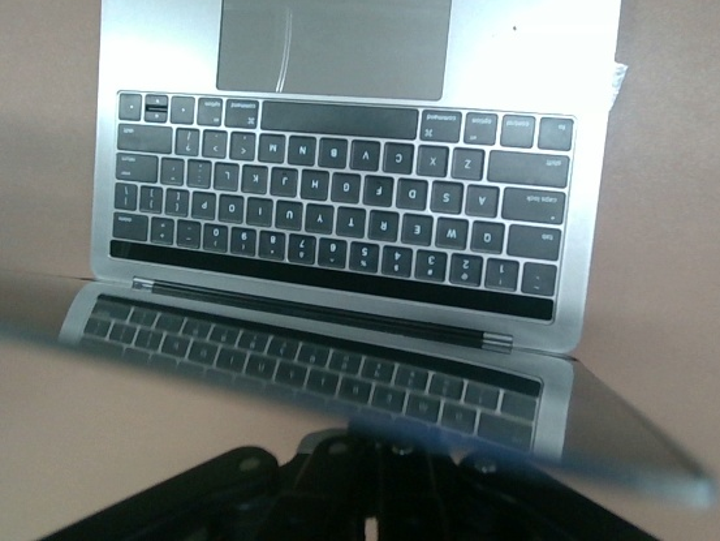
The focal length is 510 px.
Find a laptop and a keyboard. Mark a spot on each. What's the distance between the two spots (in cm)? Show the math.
Laptop: pixel (352, 137), depth: about 27.6 cm
Keyboard: pixel (438, 198), depth: about 26.7 cm
Offset across the image: about 5.8 cm
Depth offset = 27.6 - 26.7 = 0.9 cm
Distance = sqrt(offset across the image^2 + depth offset^2) = sqrt(5.8^2 + 0.9^2) = 5.9 cm
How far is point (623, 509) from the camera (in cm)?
25.8
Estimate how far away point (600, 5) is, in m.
0.245
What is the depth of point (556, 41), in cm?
25.0
